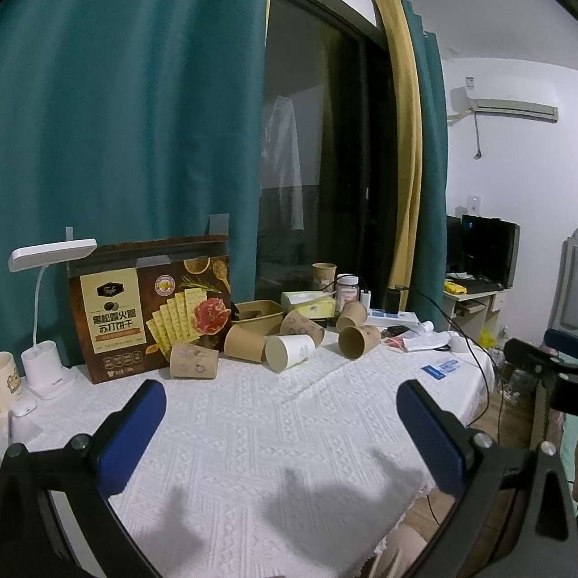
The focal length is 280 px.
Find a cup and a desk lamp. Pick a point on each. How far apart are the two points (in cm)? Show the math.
Cup: pixel (284, 351), depth ≈ 51.0 cm
Desk lamp: pixel (51, 367), depth ≈ 39.0 cm
Offset in the image plane ≈ 46.1 cm
Depth offset = 51.0 − 39.0 = 12.0 cm
Distance = √(offset in the image plane² + depth offset²) = √(46.1² + 12.0²) = 47.6 cm
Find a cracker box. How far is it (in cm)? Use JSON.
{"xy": [140, 298], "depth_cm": 46.3}
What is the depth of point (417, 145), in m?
0.949
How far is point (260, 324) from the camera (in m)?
0.662
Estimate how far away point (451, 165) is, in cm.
175.1
